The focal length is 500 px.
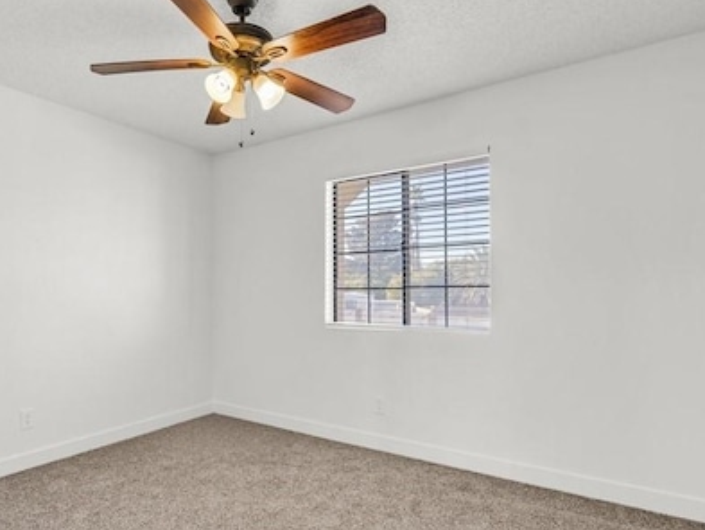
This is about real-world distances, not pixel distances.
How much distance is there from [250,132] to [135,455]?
263 centimetres

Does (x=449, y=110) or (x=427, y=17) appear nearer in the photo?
(x=427, y=17)

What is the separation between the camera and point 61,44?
250 centimetres

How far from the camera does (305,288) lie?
161 inches

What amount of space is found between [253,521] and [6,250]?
2.28m

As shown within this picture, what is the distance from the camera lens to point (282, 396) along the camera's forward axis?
4126 mm

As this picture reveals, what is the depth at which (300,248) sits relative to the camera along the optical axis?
413 centimetres

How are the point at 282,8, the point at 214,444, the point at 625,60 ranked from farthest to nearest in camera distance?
the point at 214,444
the point at 625,60
the point at 282,8

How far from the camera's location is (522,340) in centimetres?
321

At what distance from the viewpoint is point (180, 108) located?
346cm

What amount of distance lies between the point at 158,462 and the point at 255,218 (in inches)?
85.3

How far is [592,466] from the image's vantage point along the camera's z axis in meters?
2.98

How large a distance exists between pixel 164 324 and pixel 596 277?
316 centimetres

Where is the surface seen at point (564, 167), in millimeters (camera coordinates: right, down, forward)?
(1199, -554, 3151)

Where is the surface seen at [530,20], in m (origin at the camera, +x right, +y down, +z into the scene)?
(0.83, -1.18, 2.63)

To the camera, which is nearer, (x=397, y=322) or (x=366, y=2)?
(x=366, y=2)

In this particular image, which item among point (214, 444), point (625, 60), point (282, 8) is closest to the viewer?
point (282, 8)

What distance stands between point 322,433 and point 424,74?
2.66 m

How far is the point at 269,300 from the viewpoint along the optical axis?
13.9 feet

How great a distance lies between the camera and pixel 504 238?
10.8ft

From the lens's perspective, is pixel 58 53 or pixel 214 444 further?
pixel 214 444

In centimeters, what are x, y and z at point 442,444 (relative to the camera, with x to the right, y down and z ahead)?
(58, 121, 342)

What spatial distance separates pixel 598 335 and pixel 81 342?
11.0 feet
